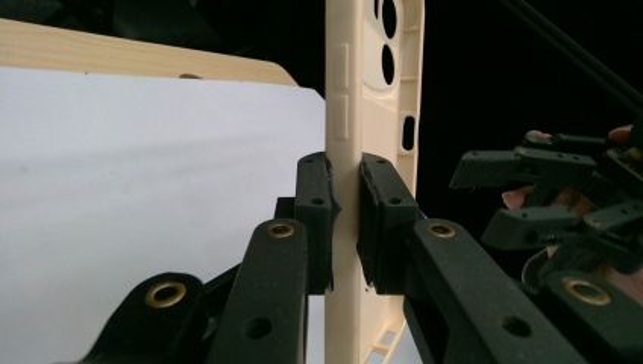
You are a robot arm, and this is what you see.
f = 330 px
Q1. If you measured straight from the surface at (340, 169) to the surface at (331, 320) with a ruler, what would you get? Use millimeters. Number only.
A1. 50

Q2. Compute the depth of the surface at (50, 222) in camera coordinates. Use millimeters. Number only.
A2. 220

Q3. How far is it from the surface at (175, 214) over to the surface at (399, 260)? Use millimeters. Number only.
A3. 245

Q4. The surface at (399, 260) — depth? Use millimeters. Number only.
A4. 84

